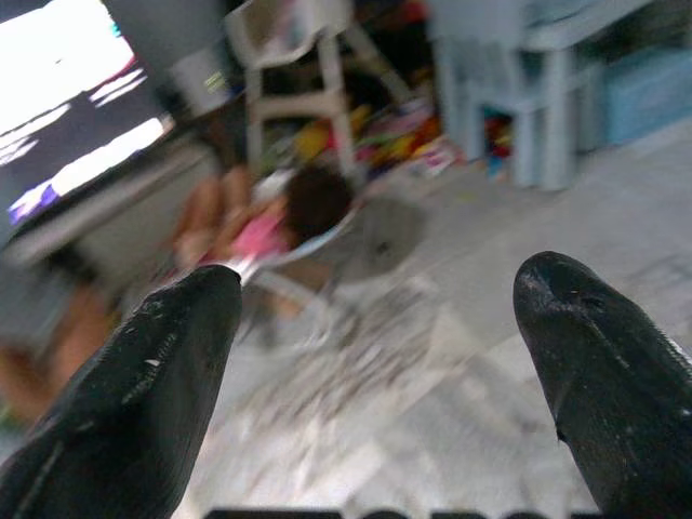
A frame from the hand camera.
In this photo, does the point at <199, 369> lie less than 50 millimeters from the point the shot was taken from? No.
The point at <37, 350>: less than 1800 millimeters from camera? Yes.
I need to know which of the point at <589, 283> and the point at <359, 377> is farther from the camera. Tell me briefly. The point at <359, 377> is further.
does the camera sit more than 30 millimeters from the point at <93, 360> Yes.
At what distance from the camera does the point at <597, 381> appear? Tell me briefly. About 68 millimeters from the camera.
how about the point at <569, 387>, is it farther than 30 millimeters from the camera Yes.
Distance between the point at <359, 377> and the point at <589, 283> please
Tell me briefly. They're about 990 millimeters apart.
